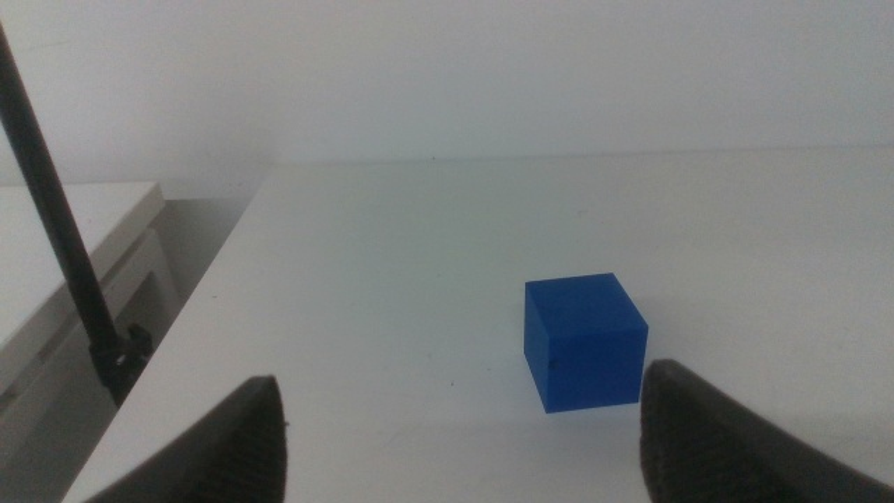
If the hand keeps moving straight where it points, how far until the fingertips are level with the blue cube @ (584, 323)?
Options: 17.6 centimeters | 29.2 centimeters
17.6 centimeters

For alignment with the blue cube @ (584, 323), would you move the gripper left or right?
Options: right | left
right

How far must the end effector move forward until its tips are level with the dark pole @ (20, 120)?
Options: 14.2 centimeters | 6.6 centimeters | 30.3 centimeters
30.3 centimeters

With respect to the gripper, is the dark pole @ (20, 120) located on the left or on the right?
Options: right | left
left

